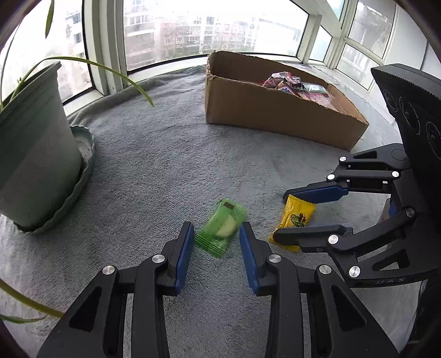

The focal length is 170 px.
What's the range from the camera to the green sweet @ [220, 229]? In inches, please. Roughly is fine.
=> 5 inches
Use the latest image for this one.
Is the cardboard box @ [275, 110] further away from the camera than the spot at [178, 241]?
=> Yes
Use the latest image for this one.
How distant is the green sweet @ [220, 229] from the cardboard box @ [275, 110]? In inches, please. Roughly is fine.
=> 6 inches
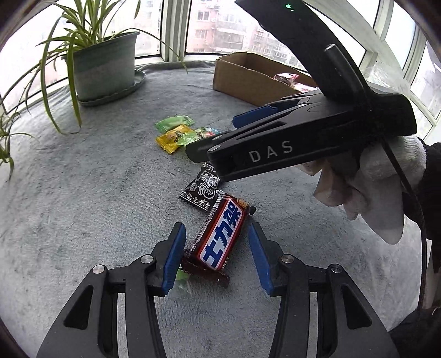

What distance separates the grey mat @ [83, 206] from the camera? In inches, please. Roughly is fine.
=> 5 inches
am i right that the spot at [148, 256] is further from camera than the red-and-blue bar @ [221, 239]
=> No
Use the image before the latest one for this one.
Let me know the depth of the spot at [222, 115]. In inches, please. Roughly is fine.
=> 8 inches
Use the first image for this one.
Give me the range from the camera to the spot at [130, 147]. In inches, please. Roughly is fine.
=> 7 inches
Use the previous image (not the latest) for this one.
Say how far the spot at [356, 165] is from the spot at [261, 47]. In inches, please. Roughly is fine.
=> 23 inches
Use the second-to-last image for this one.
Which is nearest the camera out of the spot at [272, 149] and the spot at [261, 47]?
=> The spot at [272, 149]
